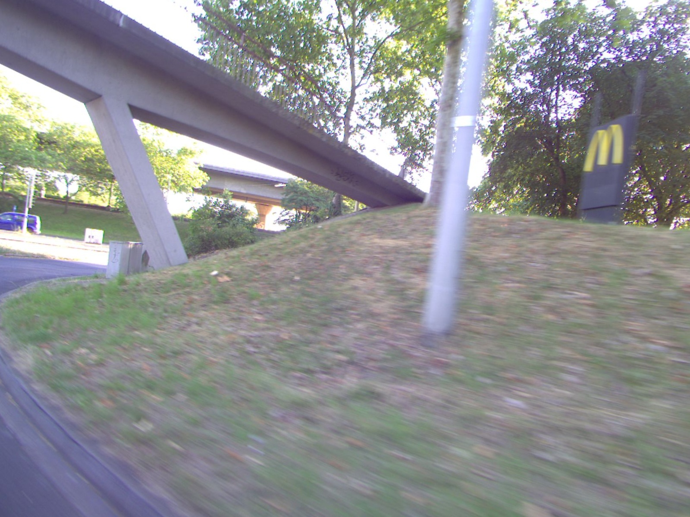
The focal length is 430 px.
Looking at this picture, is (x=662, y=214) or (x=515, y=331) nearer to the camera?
(x=515, y=331)

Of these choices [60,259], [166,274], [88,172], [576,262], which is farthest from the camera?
[88,172]

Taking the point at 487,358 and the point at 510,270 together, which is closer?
the point at 487,358

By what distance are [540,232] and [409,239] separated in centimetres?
257

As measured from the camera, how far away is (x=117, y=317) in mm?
7000

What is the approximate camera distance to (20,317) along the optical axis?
661cm

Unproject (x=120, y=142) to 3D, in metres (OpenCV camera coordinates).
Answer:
(-5.44, -2.72, 10.75)

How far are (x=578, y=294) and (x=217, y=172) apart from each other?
77884 mm

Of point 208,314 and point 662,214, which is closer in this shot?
point 208,314

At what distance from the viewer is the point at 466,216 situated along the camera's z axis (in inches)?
195

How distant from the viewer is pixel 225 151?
14047mm

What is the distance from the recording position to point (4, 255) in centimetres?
2025

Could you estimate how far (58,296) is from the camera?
854cm

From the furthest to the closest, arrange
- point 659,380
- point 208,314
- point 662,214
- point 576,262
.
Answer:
point 662,214 → point 208,314 → point 576,262 → point 659,380

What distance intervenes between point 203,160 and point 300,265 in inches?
2478

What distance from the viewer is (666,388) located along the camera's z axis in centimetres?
381

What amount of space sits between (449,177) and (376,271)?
3106 millimetres

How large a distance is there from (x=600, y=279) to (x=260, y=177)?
75.6 meters

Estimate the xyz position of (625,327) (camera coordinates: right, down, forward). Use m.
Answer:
(3.29, 0.78, 4.81)

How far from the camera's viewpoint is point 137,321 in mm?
6848

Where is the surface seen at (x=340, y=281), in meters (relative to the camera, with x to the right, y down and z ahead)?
(-0.07, 0.40, 7.66)

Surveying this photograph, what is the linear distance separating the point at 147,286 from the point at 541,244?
7.84 meters

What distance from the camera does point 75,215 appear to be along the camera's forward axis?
6727cm
